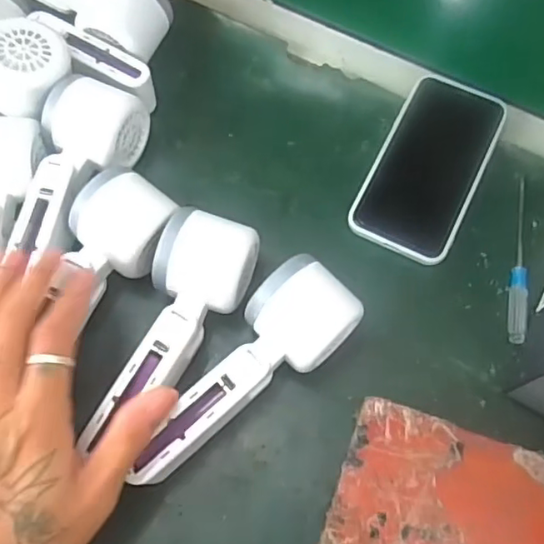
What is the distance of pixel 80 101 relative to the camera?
15.37 inches

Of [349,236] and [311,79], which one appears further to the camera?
[311,79]

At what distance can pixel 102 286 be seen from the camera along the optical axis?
39.0cm

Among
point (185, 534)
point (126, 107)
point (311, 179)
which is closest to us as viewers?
point (185, 534)

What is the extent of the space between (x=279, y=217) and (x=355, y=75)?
13.9 centimetres

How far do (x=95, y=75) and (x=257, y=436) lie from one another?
27.7cm

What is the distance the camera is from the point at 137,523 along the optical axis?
349 mm

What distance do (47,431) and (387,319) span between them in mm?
223

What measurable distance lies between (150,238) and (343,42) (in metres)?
0.249

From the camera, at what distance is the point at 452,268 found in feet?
1.346

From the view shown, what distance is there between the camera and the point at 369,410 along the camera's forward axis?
1.093 ft

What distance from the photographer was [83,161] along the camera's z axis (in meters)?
0.399

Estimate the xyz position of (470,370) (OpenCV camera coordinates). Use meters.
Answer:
(0.132, 0.065, 0.386)

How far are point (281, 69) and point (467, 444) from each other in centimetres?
31.3

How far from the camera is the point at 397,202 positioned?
415 millimetres

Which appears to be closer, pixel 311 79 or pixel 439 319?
pixel 439 319

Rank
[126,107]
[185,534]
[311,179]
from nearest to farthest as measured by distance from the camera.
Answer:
[185,534]
[126,107]
[311,179]

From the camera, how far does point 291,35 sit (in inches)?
19.21

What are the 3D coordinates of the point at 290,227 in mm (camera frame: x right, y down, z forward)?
(13, -32, 421)

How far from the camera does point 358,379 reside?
15.00 inches

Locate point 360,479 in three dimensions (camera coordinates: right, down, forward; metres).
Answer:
(0.048, 0.114, 0.320)

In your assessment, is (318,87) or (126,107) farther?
(318,87)

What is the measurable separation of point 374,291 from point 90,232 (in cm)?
19.2
